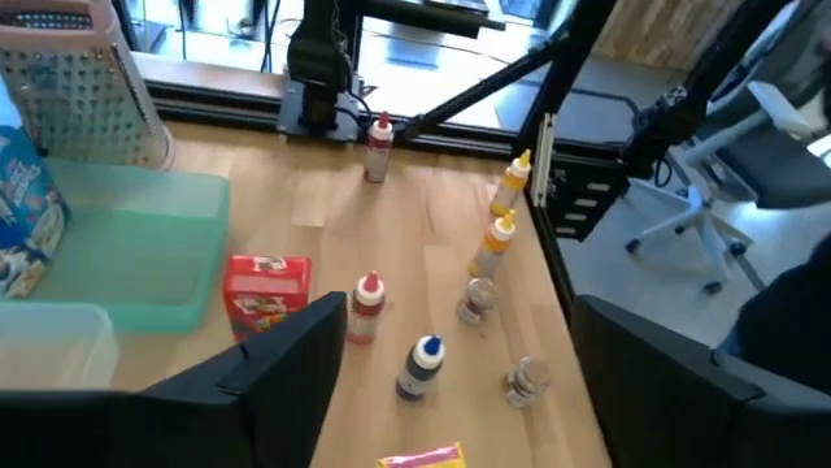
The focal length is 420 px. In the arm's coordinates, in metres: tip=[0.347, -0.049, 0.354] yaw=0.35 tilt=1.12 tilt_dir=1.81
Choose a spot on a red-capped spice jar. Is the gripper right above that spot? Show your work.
Red-capped spice jar: at (368, 293)
Spot straight below the gripper: below the picture
Error right in the picture ≈ -0.004 m
Error up in the picture ≈ 0.187 m
Picture right, in the arm's axes = (cos(yaw), sin(yaw)) = (cos(0.35), sin(0.35)) = (0.939, 0.343)
Picture up, in the arm's axes = (-sin(yaw), cos(yaw)) = (-0.343, 0.939)
Move = error right × picture right + error up × picture up = -0.004 × (0.939, 0.343) + 0.187 × (-0.343, 0.939) = (-0.068, 0.174) m
New position = tip + move = (0.347, -0.049) + (-0.068, 0.174) = (0.279, 0.125) m
Distance to move = √((-0.068)² + 0.174²) = 0.187 m
Lined up (within 0.02 m)? 0.187 ≥ 0.02, so no
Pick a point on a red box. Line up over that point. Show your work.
Red box: at (266, 280)
Spot straight below the gripper: below the picture
Error right in the picture ≈ -0.097 m
Error up in the picture ≈ 0.166 m
Picture right, in the arm's axes = (cos(yaw), sin(yaw)) = (cos(0.35), sin(0.35)) = (0.939, 0.343)
Picture up, in the arm's axes = (-sin(yaw), cos(yaw)) = (-0.343, 0.939)
Move = error right × picture right + error up × picture up = -0.097 × (0.939, 0.343) + 0.166 × (-0.343, 0.939) = (-0.148, 0.123) m
New position = tip + move = (0.347, -0.049) + (-0.148, 0.123) = (0.199, 0.074) m
Distance to move = √((-0.148)² + 0.123²) = 0.192 m
Lined up before the move (within 0.02 m)? 0.192 ≥ 0.02, so no
